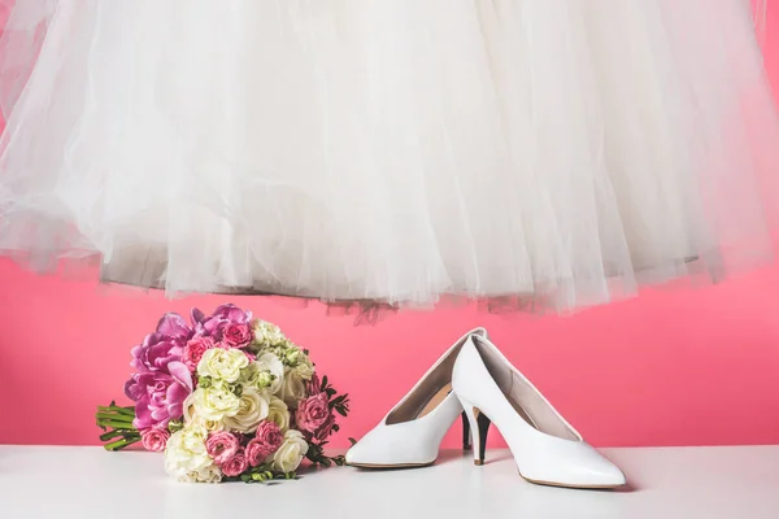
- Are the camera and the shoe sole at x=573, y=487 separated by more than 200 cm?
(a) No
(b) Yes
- (a)
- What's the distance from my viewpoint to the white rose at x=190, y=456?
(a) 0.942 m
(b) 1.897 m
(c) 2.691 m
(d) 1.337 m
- (d)
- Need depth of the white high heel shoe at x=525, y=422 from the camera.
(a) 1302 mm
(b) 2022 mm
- (a)
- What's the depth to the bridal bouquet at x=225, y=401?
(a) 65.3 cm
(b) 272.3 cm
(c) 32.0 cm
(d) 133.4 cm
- (d)
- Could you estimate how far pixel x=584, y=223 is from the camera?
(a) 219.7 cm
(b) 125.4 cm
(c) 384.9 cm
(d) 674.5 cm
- (b)
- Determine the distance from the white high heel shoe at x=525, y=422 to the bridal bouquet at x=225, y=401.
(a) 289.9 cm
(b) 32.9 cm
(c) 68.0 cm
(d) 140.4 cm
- (b)
